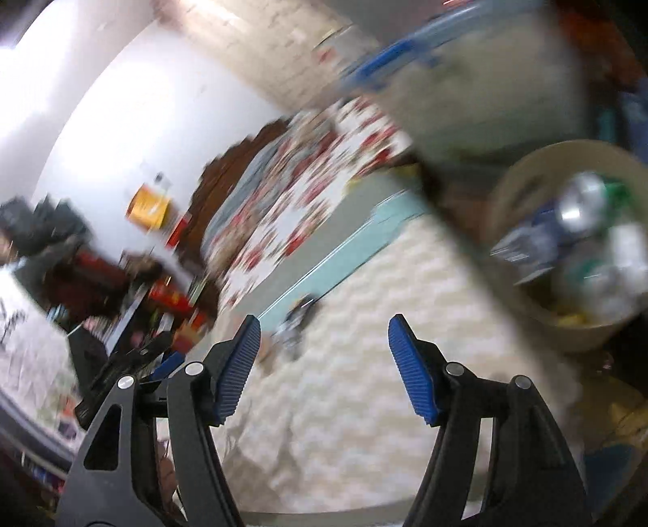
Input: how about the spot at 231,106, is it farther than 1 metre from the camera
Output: yes
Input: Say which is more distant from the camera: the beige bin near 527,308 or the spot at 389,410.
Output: the spot at 389,410
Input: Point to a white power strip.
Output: The camera can't see the white power strip from here.
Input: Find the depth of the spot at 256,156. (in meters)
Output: 2.18 metres
